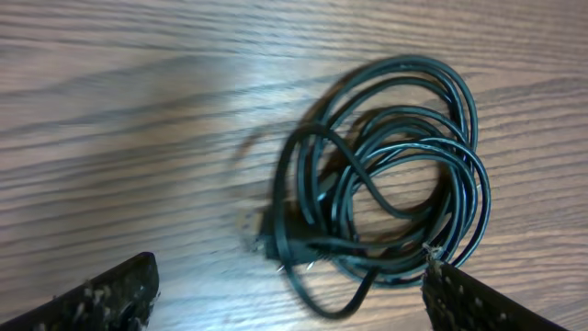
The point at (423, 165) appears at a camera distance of 19.8 centimeters.
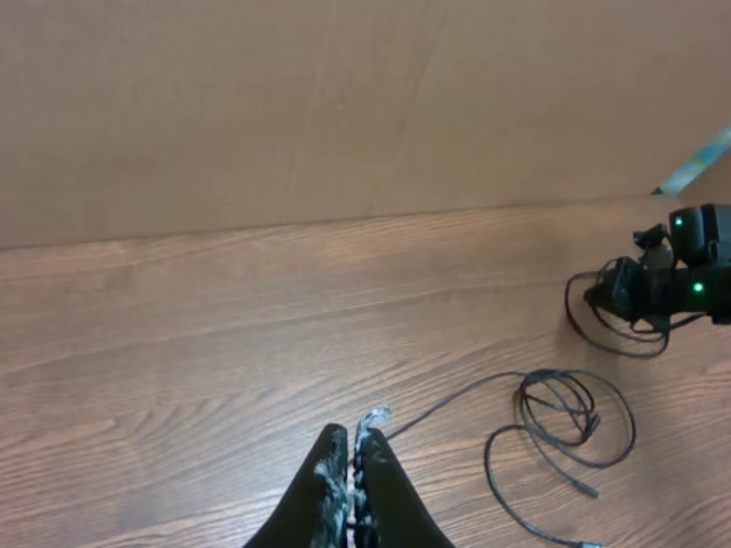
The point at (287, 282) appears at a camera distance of 71.6 centimeters.
